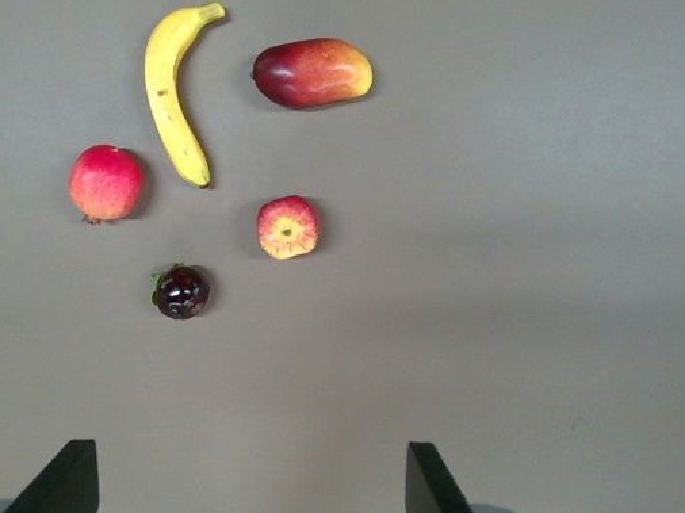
how much do we shift the wrist sideways to center the fingers on the small red apple at column 287, row 221
I need it in inches.
=> right: 0.5
With depth held fixed, what translation aligns the gripper with the fruit at column 299, row 75 in inches?
=> right: 1.0 / up: 8.8
Estimate the vertical offset, in the gripper's own frame, from the end-effector axis to the small red apple at column 287, row 221. I need it in inches.
=> up: 3.1
